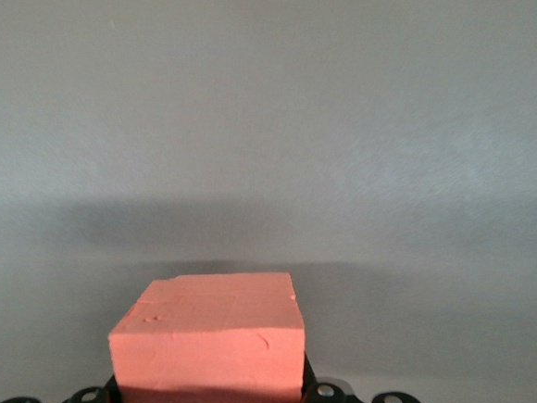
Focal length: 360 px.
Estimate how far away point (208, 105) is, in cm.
22.5
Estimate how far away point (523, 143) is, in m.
0.207
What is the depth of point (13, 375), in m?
0.251
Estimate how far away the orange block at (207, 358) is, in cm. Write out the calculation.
Actual span ≈ 5.9 cm
Edges: (112, 358), (303, 358)
Span in the image = 303 − 112 = 191 px
Depth = focal length × actual span / span in the image = 360 × 5.9 / 191 = 11.1 cm
